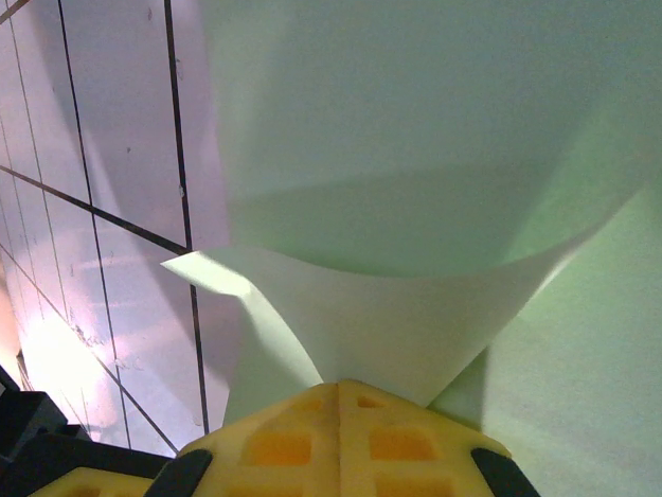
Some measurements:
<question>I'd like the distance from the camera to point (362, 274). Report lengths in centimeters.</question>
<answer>8.2 centimeters</answer>
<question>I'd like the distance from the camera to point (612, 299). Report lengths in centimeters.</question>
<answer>5.3 centimeters</answer>
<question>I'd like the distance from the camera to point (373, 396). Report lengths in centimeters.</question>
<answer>8.1 centimeters</answer>
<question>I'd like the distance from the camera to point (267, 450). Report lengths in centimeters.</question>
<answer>7.1 centimeters</answer>
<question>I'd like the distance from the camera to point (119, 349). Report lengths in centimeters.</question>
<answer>21.9 centimeters</answer>
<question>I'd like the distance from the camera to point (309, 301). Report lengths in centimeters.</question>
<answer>9.5 centimeters</answer>
